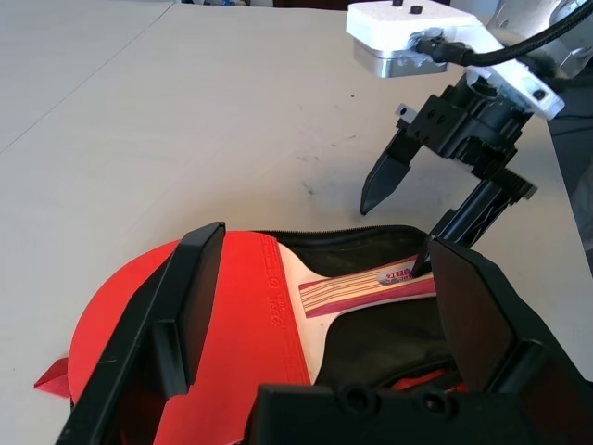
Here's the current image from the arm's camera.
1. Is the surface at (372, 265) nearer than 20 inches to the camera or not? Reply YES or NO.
YES.
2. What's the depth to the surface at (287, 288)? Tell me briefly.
Estimated at 10.6 inches.
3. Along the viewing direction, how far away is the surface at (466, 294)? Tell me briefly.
Estimated at 4.0 inches.
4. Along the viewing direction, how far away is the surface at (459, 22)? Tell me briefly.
I'd estimate 7.2 inches.
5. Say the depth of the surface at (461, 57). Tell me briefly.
Its depth is about 6.8 inches.
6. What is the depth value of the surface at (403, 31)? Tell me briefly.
It's 7.0 inches away.
